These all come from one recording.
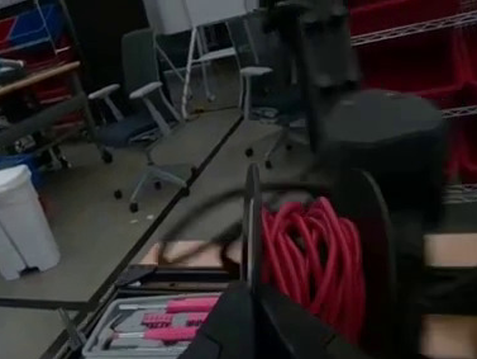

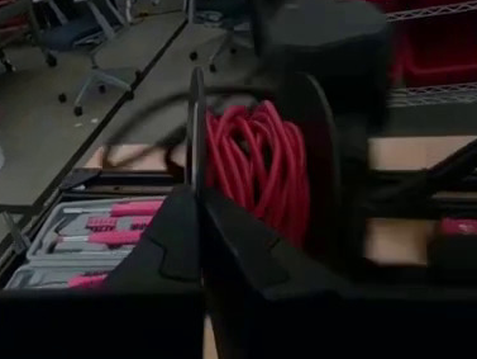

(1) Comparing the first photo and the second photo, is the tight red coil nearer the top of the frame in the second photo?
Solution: yes
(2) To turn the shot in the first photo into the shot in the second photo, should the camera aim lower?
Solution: yes
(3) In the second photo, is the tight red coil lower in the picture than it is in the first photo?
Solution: no
